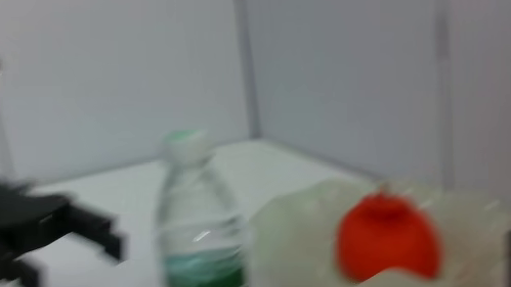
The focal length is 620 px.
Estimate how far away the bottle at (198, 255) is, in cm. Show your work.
True span: about 5.8 cm
Edge pixels: (160, 259), (244, 251)
Span in the image = sqrt((244 - 160)^2 + (259 - 251)^2) = 84 px
Depth = focal length * true span / span in the image = 620 * 5.8 / 84 = 42.8 cm
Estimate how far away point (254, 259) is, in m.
0.61
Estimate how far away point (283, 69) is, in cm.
92.5
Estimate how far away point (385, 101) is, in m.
0.74
